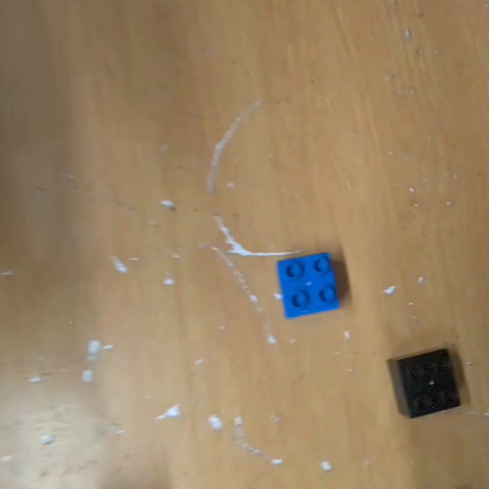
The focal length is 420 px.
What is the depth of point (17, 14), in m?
0.268
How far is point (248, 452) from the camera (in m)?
0.246
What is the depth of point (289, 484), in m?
0.246
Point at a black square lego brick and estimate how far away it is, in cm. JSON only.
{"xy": [423, 373], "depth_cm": 23.9}
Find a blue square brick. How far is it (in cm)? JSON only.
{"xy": [306, 274], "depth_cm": 24.2}
